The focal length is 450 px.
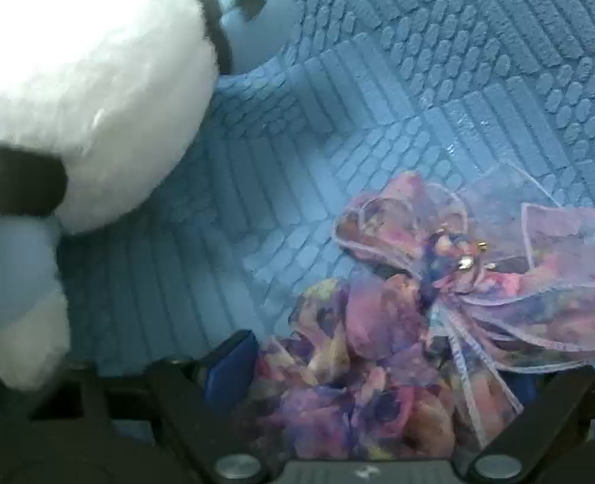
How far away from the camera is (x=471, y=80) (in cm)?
20.7

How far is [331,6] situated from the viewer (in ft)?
0.76

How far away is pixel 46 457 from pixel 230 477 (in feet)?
0.10

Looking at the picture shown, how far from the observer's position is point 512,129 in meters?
0.20

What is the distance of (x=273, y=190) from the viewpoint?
0.705 feet

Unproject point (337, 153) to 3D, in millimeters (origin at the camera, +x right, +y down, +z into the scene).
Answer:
(21, -47, 230)

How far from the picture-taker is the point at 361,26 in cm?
22.7

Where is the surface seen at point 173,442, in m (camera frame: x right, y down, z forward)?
(-0.023, 0.035, 0.071)

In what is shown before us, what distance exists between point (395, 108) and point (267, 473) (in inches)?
8.51

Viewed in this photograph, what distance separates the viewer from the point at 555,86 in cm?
18.2

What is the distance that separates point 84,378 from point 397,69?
8.46 inches

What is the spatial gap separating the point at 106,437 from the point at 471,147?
215mm

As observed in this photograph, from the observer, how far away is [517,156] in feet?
0.68

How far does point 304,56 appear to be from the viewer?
9.92 inches

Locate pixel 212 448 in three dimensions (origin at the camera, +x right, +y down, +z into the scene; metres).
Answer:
(-0.014, 0.032, 0.064)

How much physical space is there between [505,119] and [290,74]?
0.13 meters

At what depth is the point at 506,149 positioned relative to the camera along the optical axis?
0.21m
